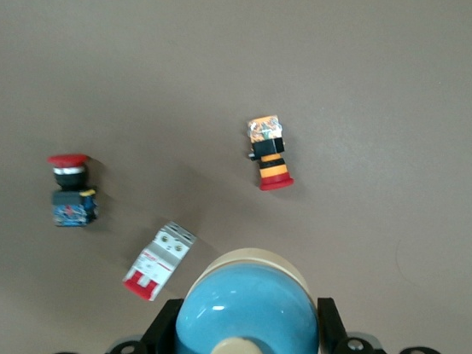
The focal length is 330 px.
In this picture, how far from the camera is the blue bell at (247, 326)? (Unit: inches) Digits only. 4.6
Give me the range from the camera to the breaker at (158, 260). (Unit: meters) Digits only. 0.328
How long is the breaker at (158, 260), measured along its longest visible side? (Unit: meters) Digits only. 0.084
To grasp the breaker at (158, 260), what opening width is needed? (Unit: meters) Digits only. 0.037
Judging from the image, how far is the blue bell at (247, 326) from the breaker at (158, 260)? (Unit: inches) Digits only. 9.4
